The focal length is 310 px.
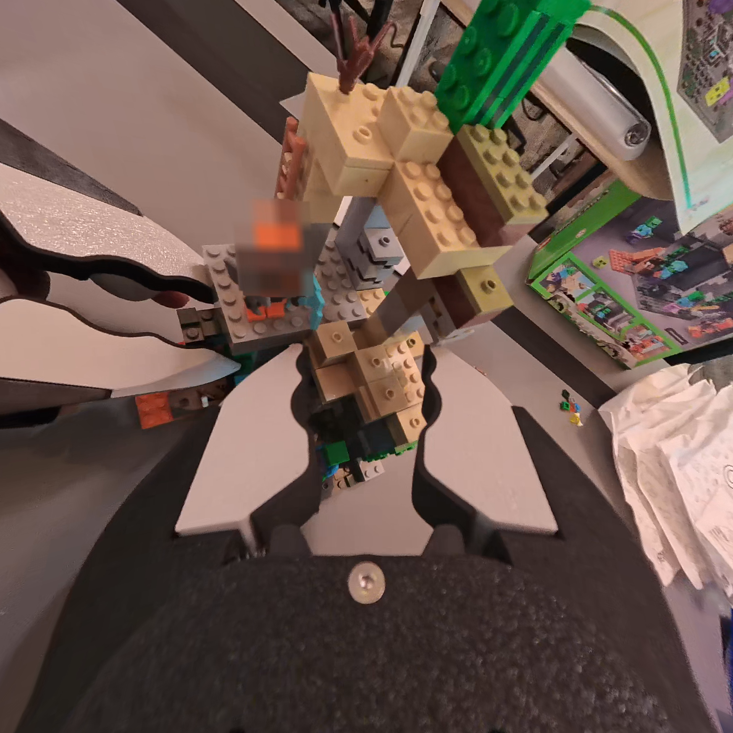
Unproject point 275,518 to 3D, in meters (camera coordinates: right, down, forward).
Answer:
(-0.020, 0.033, 0.066)

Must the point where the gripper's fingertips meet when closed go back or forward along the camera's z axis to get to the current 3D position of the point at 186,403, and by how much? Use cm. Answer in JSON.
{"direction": "forward", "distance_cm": 4.6}

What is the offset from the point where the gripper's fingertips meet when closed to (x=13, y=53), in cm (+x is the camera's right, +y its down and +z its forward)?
(-26.6, -22.8, 8.8)

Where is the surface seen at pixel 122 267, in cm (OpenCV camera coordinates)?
(-10.0, -4.1, 12.6)

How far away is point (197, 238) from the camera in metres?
0.238

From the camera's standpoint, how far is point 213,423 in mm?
85

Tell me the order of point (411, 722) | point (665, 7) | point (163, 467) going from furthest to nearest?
point (665, 7) → point (163, 467) → point (411, 722)

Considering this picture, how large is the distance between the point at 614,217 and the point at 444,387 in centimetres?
34.0

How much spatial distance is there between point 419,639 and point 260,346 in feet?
0.388

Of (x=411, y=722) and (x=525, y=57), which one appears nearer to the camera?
(x=411, y=722)

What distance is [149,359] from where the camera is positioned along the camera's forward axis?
4.91 inches

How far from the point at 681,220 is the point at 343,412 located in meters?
0.259

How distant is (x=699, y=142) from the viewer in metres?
0.176

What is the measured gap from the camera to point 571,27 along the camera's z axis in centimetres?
7.3

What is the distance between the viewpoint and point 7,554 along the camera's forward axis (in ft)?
0.473

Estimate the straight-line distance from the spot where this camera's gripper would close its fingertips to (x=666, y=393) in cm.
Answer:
44.2

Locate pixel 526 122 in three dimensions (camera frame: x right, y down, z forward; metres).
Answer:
(1.231, -1.878, 2.369)

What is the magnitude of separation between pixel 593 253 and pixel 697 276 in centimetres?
9.6

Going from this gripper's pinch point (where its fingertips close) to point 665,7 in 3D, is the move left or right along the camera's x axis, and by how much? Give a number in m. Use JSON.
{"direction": "right", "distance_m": 0.143}

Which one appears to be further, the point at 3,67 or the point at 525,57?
the point at 3,67

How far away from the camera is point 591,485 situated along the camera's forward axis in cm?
6.9

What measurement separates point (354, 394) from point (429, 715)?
0.110 m

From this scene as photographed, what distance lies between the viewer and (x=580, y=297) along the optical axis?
0.371m

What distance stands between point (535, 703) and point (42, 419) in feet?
0.561

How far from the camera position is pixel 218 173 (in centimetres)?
26.7

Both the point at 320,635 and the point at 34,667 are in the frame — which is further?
the point at 34,667

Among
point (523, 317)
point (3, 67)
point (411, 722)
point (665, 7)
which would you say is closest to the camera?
point (411, 722)
